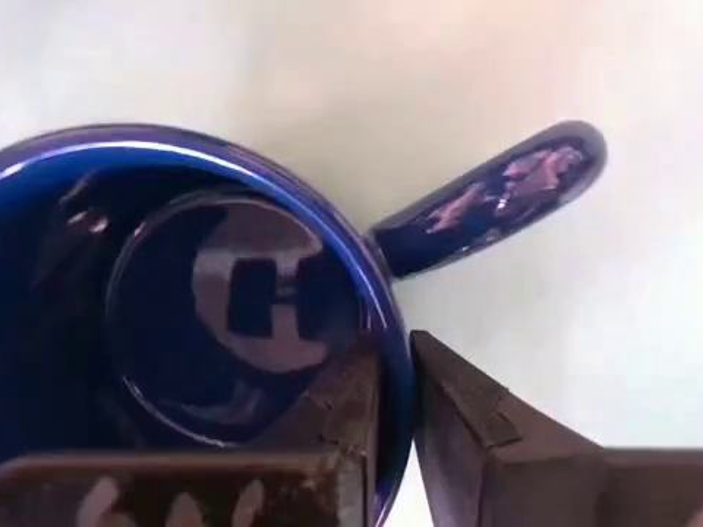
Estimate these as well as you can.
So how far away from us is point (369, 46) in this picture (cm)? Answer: 16.9 centimeters
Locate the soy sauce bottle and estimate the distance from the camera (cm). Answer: I can't spot any soy sauce bottle.
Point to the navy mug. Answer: (128, 322)
